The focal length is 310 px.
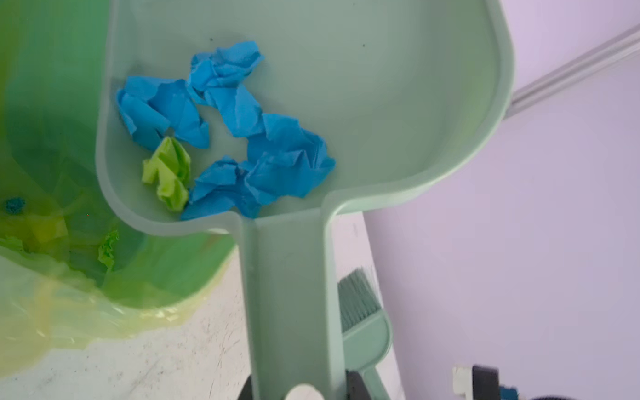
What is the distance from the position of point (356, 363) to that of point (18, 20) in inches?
18.22

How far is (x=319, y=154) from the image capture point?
0.138 metres

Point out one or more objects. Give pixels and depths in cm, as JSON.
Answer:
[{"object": "dustpan", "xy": [349, 63], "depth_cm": 15.5}]

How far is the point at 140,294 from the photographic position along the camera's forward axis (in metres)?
0.159

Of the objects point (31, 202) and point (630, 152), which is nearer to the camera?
point (31, 202)

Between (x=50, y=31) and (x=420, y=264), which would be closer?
(x=50, y=31)

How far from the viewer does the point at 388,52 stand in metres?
0.153

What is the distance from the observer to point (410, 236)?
84.1cm

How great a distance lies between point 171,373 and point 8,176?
273 millimetres

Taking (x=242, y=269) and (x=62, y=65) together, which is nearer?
(x=242, y=269)

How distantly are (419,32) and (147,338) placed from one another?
0.415 metres

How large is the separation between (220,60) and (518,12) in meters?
0.673

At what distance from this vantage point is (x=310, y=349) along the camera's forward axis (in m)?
0.074

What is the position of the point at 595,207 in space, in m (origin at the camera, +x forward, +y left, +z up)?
(0.617, -0.521, -0.015)

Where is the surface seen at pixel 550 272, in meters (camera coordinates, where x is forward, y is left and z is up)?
(0.647, -0.465, -0.139)

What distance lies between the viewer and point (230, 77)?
0.157 metres

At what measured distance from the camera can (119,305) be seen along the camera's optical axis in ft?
0.467

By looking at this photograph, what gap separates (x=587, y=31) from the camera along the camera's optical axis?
618 mm
